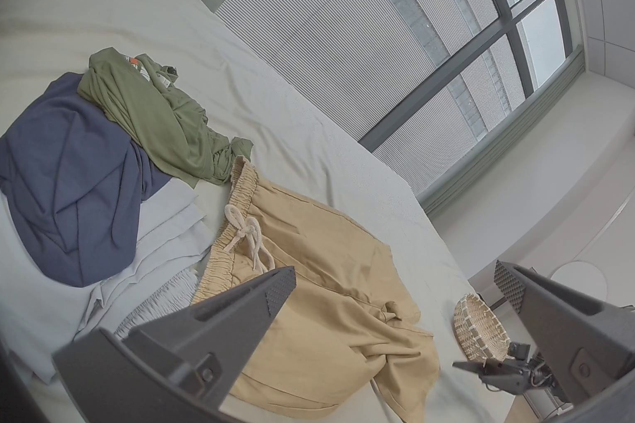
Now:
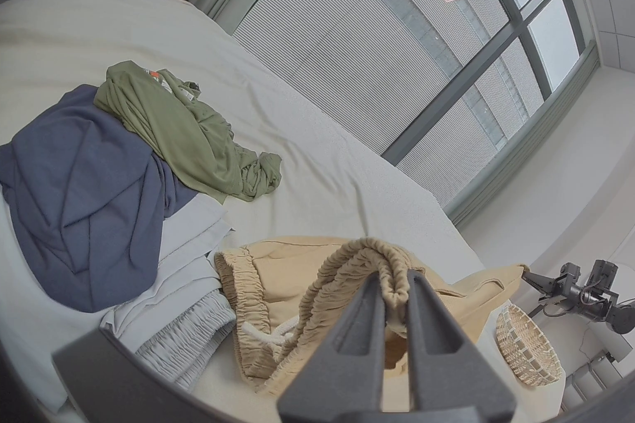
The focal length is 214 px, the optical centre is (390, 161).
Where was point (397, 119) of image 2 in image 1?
[379, 104]
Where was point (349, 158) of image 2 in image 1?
[324, 142]
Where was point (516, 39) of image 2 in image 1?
[504, 35]
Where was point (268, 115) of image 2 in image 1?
[245, 98]
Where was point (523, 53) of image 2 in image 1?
[509, 50]
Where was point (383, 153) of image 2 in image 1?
[361, 138]
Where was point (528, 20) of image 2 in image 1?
[518, 18]
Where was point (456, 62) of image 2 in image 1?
[444, 52]
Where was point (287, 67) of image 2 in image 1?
[271, 45]
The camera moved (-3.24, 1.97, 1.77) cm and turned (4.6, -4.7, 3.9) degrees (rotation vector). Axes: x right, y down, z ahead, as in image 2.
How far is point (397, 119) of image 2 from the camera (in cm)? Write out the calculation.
Same point in image 1: (379, 104)
Lens distortion: small
Corrected for the turn = (379, 104) rotated by (-4.6, 4.7, -3.9) degrees = (393, 122)
Disparity in x = 393 - 397 = -4 px, too small to triangulate
Depth ≈ 164.4 cm
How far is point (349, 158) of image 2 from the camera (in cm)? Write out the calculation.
Same point in image 1: (324, 142)
Lens distortion: small
Corrected for the turn = (324, 142) rotated by (-4.6, 4.7, -3.9) degrees = (342, 163)
Disparity in x = 342 - 349 = -7 px, too small to triangulate
Depth ≈ 80.6 cm
